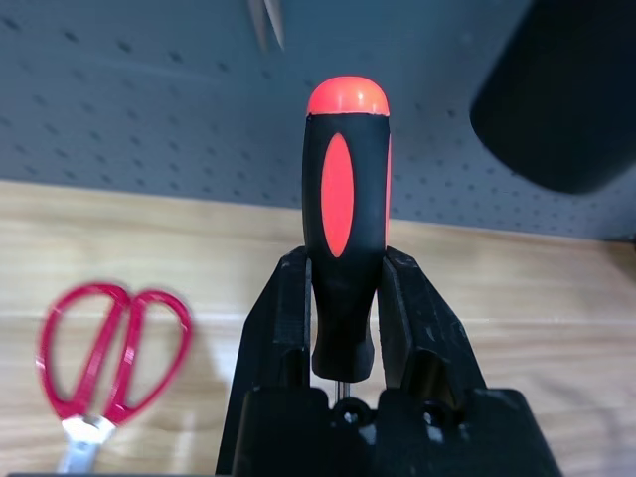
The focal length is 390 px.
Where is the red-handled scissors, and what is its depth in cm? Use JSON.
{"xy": [93, 369], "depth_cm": 24.6}
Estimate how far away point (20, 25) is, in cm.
18.4
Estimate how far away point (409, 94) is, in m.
0.240
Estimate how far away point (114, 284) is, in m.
0.274
